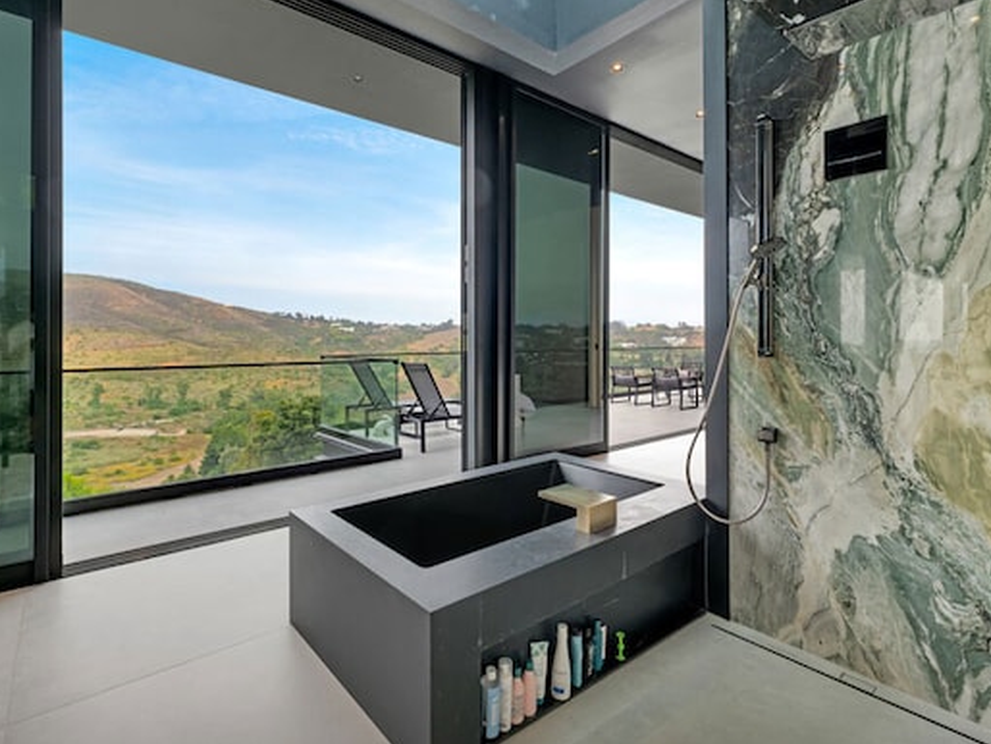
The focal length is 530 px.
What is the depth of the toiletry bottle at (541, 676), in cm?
153.1
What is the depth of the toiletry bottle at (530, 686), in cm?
149.2
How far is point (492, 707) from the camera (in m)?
1.399
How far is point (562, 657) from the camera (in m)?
1.567
